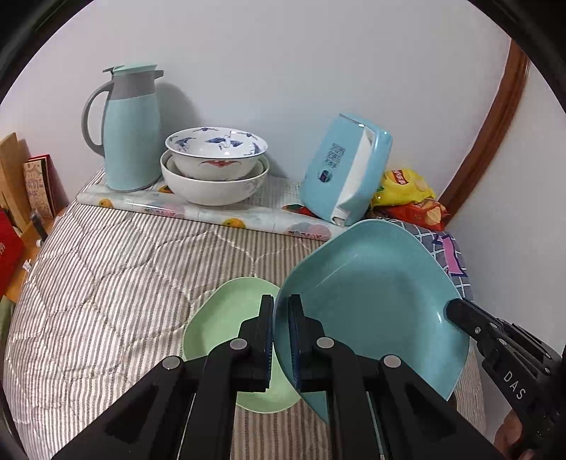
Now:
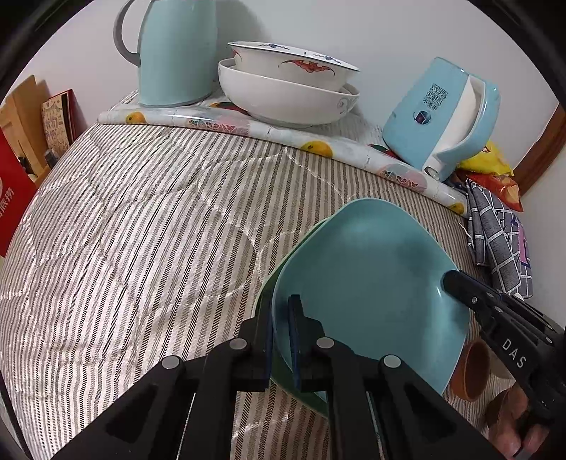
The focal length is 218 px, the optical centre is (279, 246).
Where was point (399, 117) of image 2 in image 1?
[309, 178]
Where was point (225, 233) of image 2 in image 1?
[171, 293]
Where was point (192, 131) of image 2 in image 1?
[147, 216]
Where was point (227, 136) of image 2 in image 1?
[171, 220]
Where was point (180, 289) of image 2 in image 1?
[147, 329]
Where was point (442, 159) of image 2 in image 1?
[345, 208]
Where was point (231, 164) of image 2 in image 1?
[174, 243]
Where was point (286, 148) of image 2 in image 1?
[212, 225]
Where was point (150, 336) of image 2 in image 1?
[132, 357]
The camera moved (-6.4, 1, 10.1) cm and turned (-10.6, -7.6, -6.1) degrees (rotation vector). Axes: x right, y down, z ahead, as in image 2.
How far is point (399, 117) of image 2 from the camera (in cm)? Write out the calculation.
In image 1: (309, 178)
Lens distortion: too large to triangulate
Depth by eye ≈ 25.8 cm
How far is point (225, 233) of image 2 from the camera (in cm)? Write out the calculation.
In image 1: (171, 293)
Lens distortion: too large to triangulate
Depth by eye ≈ 17.5 cm
